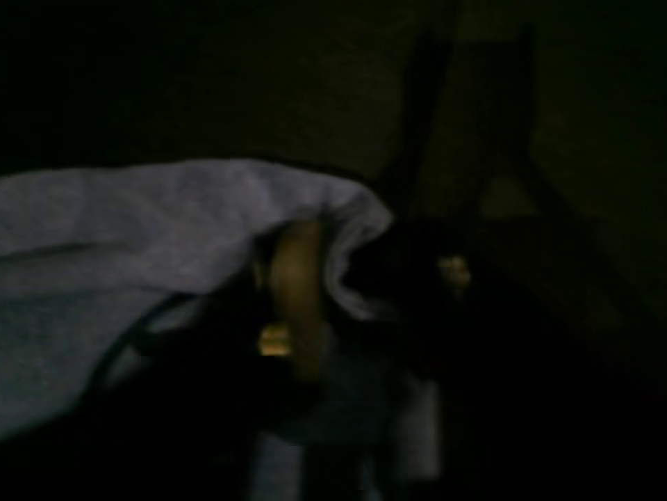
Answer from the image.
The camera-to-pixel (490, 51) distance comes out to 108 mm.
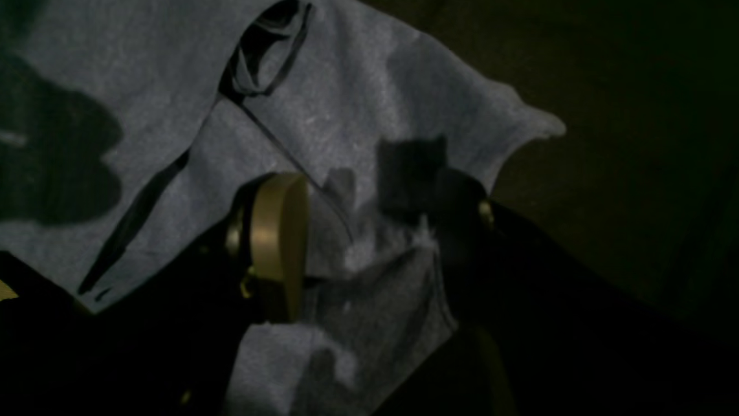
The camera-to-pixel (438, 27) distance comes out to 221 mm.
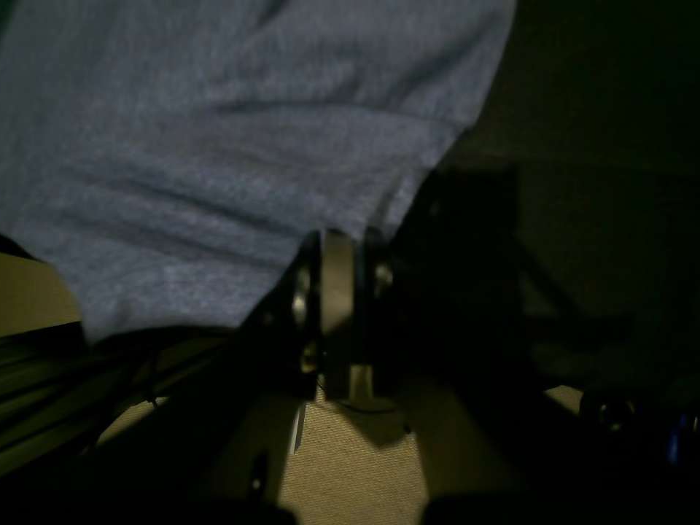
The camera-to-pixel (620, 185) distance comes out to 218 mm.
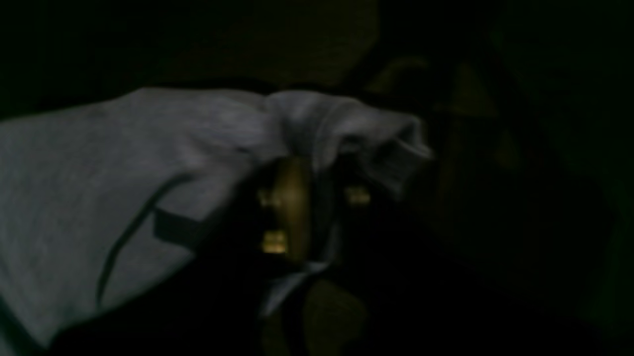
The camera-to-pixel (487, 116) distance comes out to 106 mm.
